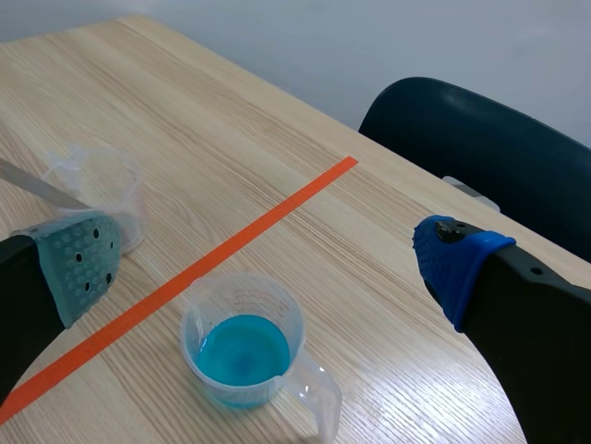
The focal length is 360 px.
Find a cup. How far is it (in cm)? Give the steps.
Position in the image: (228, 296)
Endpoints: (244, 406), (289, 294)
Span in pixels = sqrt((289 - 244)^2 + (406 - 294)^2) = 121 px
True span: about 9.6 cm
Depth = focal length * true span / span in pixels = 360 * 9.6 / 121 = 28.6 cm
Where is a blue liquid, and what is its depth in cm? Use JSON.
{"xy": [245, 351], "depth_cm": 33.0}
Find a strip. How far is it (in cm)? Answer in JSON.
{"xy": [58, 370], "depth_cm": 31.5}
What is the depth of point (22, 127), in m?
0.528
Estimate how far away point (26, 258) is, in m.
0.081
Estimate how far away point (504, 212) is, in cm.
57.4
